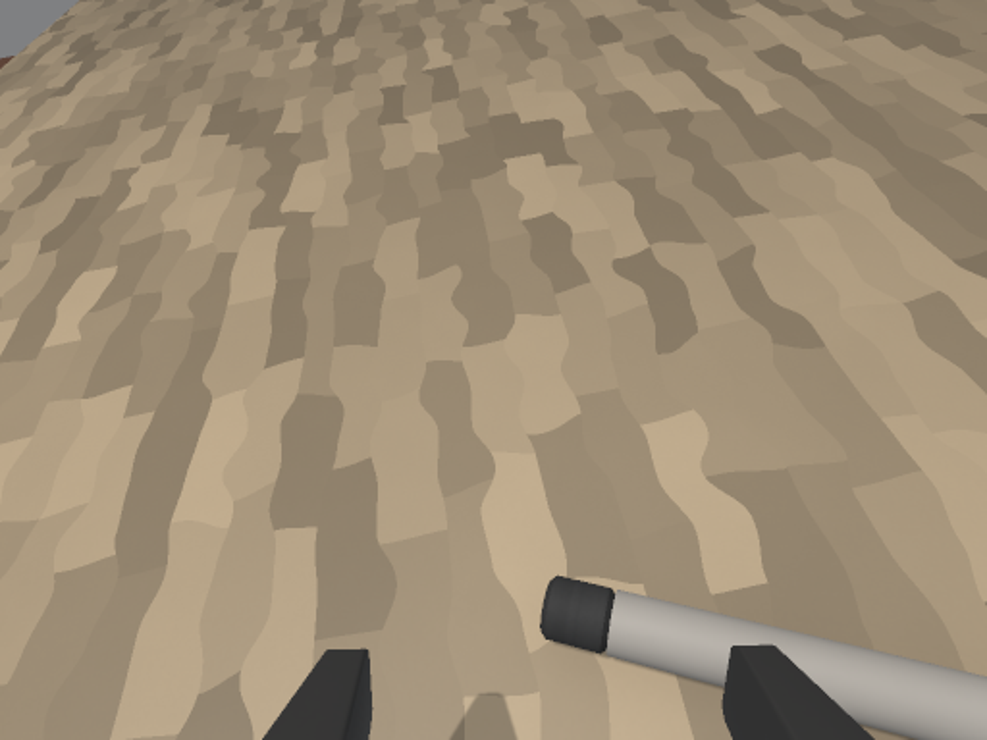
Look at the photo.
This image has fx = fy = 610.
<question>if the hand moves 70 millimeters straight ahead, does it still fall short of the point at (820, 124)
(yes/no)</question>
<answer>yes</answer>
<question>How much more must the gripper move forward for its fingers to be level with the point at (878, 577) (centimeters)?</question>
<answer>3 centimeters</answer>
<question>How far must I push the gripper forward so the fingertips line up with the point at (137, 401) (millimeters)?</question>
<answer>97 millimeters</answer>
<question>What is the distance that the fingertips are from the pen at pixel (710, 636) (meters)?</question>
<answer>0.03 meters</answer>
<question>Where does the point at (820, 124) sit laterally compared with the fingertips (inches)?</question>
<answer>right by 4 inches</answer>
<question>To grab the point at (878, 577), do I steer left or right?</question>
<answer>right</answer>
